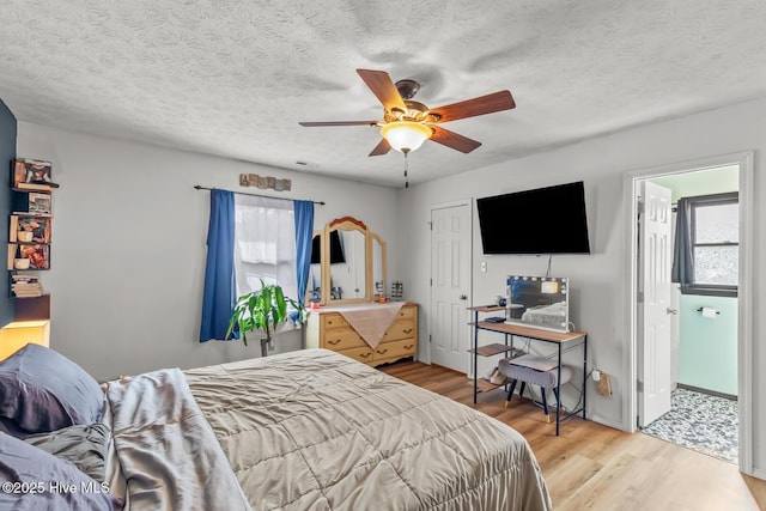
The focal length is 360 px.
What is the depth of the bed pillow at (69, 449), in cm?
120.0
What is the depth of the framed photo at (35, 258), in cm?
272.7
